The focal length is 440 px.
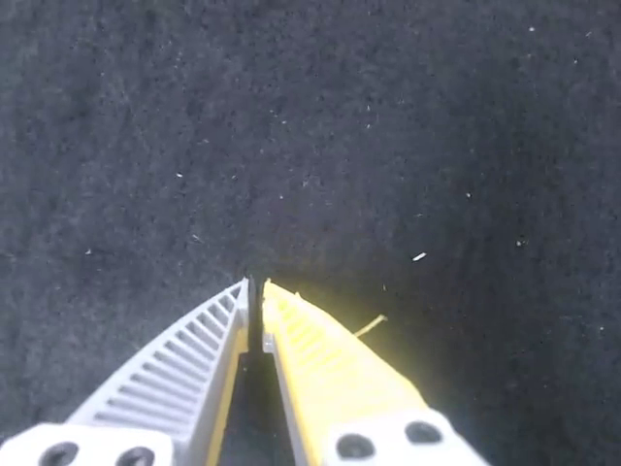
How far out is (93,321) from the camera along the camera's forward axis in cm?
13.2

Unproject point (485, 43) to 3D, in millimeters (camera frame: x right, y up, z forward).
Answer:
(62, 61, 147)

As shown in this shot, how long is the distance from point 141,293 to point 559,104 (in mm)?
148

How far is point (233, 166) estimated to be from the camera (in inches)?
5.43

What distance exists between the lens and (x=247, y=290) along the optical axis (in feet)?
0.405

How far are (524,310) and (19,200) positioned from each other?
0.159 metres

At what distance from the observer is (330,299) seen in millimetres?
138

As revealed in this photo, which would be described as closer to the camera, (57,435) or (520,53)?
(57,435)

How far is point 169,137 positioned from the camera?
0.137 metres

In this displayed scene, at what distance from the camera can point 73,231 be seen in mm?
133

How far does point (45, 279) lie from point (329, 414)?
0.097 meters

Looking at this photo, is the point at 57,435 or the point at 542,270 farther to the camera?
the point at 542,270

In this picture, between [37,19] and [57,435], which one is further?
[37,19]

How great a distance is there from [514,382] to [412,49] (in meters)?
0.111

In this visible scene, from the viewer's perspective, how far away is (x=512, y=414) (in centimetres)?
13.9

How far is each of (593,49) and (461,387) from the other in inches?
4.82

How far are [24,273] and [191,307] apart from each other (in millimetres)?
50

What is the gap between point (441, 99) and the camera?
145 millimetres

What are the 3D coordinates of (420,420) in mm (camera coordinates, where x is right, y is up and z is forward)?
(21, -33, 77)

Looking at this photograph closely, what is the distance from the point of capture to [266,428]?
0.129 metres

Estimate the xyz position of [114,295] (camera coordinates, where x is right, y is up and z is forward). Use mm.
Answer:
(-56, -21, 133)
